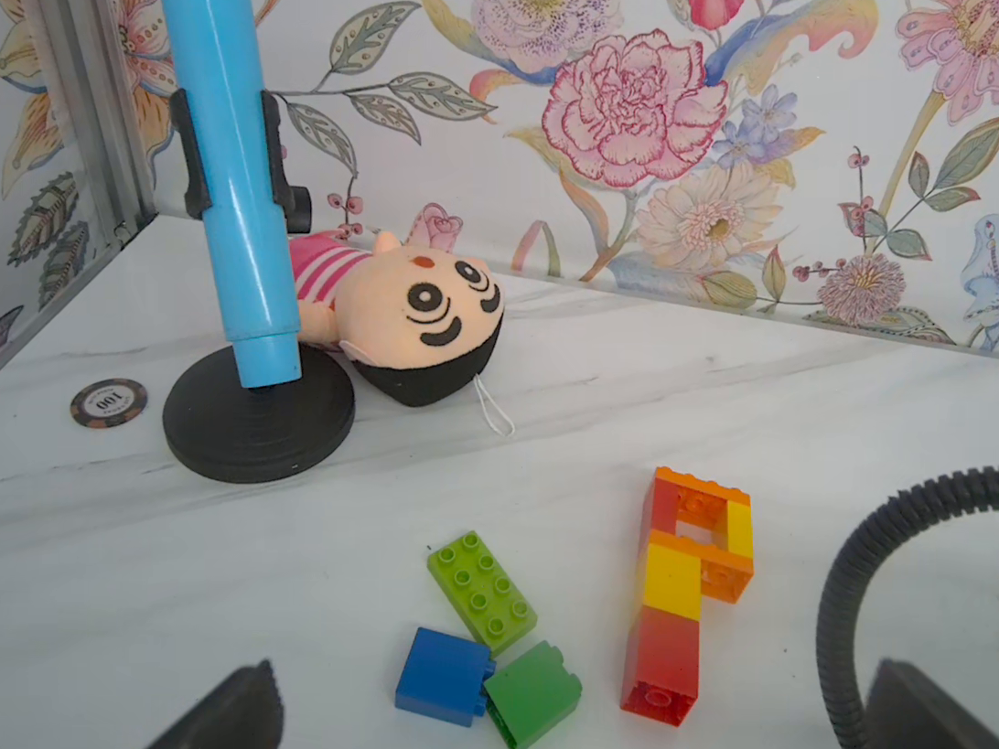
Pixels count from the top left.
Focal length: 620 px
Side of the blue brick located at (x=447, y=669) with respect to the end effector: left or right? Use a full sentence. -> With respect to the fingers, the blue brick located at (x=447, y=669) is located on the left.
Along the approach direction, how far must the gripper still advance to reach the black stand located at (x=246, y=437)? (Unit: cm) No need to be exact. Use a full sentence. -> The remaining forward travel before the fingers are even with the black stand located at (x=246, y=437) is 25 cm.
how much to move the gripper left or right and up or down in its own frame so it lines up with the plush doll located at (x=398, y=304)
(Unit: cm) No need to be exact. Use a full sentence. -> To line the gripper up with the plush doll located at (x=398, y=304) in its own frame, it should move 11 cm to the left and 6 cm down.
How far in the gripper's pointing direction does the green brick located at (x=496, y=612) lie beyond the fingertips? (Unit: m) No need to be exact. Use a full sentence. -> Along the gripper's pointing direction, the green brick located at (x=496, y=612) lies ahead of the fingertips by 0.18 m.
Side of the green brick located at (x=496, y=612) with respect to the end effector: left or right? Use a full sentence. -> In this image, the green brick located at (x=496, y=612) sits on the gripper's left.
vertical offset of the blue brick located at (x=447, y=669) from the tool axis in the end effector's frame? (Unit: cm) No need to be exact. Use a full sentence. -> The TCP, moving up or down in the gripper frame to center on the blue brick located at (x=447, y=669), needs to go 18 cm down.
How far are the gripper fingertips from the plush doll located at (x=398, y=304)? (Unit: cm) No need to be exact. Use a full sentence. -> Distance from the claw tips to the plush doll located at (x=398, y=304) is estimated at 33 cm.
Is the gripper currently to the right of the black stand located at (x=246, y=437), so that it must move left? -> Yes.
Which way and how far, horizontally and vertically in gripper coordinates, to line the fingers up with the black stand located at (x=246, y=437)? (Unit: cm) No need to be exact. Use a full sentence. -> The alignment correction needed for the black stand located at (x=246, y=437) in the end effector's frame is 20 cm to the left and 12 cm down.
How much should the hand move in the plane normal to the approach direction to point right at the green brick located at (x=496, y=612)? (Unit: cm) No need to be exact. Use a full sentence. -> To line the gripper up with the green brick located at (x=496, y=612) in its own frame, it should move 4 cm to the left and 18 cm down.
